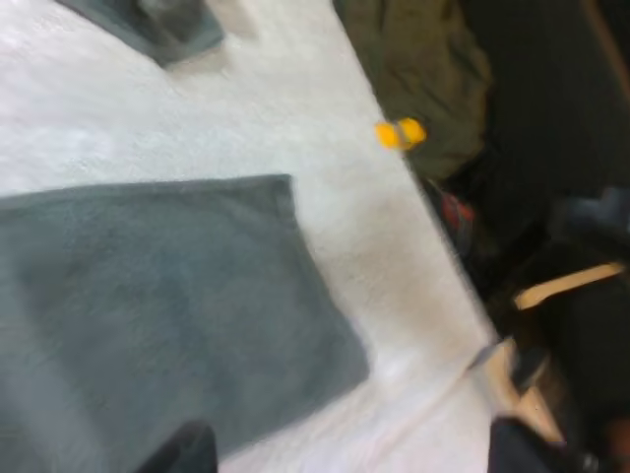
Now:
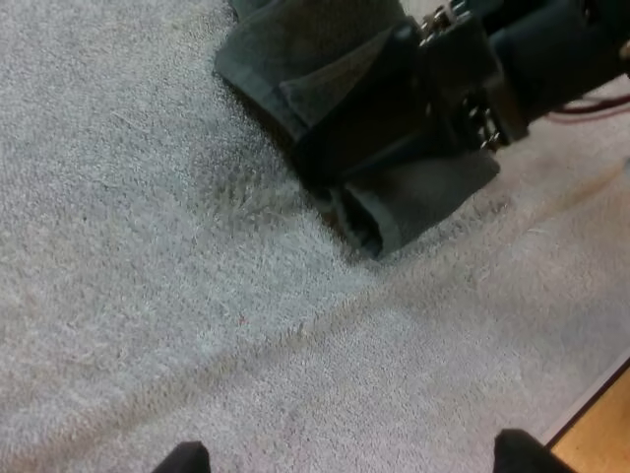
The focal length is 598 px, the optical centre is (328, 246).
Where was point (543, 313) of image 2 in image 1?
out of view
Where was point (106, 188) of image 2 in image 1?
out of view
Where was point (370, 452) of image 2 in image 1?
out of view
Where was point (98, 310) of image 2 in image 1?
out of view
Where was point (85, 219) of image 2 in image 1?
out of view
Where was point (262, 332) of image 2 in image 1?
out of view
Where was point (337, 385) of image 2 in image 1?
out of view
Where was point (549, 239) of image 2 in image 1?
out of view
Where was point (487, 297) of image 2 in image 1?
out of view
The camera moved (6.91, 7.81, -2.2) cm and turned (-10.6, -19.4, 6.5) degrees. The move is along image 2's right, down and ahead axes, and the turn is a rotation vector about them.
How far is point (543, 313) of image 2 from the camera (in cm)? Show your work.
Same point in image 1: out of view, so can't triangulate
Estimated depth ≈ 40.7 cm
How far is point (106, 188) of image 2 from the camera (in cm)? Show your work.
Same point in image 1: out of view, so can't triangulate
Estimated depth ≈ 28.9 cm
